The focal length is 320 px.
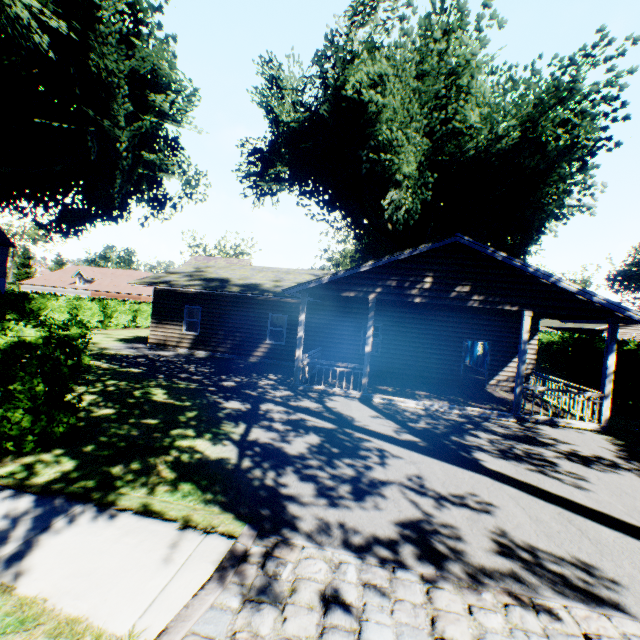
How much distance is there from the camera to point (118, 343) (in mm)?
19156

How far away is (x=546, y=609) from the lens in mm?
3322

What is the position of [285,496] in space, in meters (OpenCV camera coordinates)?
(-0.53, 2.71, 4.92)

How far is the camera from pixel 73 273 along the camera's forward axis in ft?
197

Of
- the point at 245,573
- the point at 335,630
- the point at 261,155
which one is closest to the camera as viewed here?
the point at 335,630

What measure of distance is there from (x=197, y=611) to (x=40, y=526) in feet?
7.53

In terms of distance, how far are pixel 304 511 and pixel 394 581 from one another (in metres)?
1.52

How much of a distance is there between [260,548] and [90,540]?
187cm

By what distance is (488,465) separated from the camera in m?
6.77

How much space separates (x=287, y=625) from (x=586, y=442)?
9.87m

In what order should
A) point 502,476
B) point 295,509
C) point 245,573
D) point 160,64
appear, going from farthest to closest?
point 160,64, point 502,476, point 295,509, point 245,573

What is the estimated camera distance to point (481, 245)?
10.1 meters

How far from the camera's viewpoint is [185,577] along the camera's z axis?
10.4 ft

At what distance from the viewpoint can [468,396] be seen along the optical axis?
13.0 metres

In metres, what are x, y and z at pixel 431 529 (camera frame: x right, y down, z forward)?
(1.55, 2.92, 4.46)

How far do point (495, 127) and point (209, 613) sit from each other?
909 inches

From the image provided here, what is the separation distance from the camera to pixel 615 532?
4805 millimetres

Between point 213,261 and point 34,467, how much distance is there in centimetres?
5430

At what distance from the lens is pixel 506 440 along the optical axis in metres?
8.46

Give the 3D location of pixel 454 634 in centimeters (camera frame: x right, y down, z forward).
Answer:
(123, 288, 293)

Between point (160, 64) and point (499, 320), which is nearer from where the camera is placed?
point (499, 320)

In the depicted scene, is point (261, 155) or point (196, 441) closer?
point (196, 441)

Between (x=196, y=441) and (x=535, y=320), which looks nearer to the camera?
(x=196, y=441)
